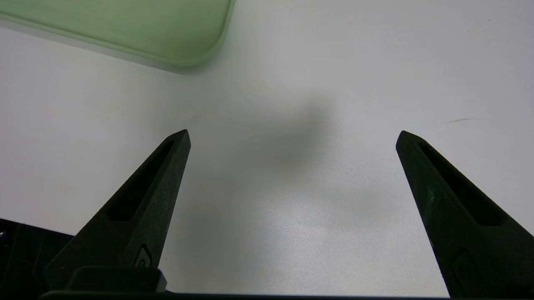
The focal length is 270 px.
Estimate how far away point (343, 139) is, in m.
0.215
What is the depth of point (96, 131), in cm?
20.6
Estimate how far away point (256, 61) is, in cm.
21.2
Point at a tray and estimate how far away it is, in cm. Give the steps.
Location: (175, 38)
Edges: (35, 36), (225, 36)
Apparent size = 225 − 35 = 190 px
True size ≈ 14.4 cm
Distance = focal length × true size ÷ apparent size = 270 × 14.4 ÷ 190 = 20.5 cm
